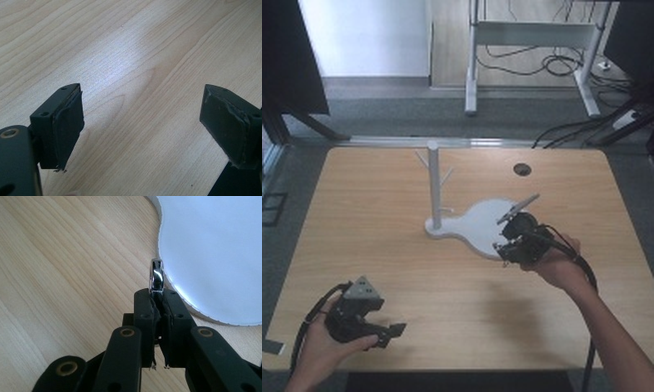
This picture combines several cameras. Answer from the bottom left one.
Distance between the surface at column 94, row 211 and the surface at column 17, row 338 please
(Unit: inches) around 6.5 in
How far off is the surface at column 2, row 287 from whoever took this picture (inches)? around 8.1 in
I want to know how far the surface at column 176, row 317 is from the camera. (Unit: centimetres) around 7.4 cm
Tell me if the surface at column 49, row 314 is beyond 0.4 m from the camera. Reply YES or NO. NO
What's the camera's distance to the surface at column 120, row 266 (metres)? around 0.203 m
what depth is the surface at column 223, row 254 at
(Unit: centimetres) around 18.8 cm
